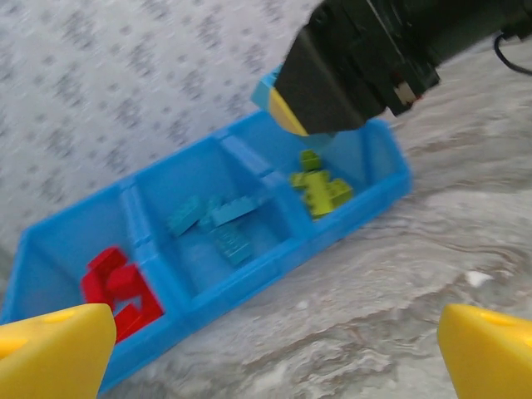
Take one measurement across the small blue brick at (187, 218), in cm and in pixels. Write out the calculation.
Actual span ≈ 3.7 cm
Edge pixels: (178, 207), (193, 225)
Apparent span = √((193 - 178)² + (225 - 207)²) = 23 px
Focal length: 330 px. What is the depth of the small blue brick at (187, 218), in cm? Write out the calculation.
Distance = focal length × actual span / apparent span = 330 × 3.7 / 23 = 53.1 cm
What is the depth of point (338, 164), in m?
0.517
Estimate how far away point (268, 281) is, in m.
0.364
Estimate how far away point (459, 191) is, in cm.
41.9
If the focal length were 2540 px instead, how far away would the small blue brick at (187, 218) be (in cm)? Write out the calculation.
Distance = focal length × actual span / apparent span = 2540 × 3.7 / 23 = 408.6 cm
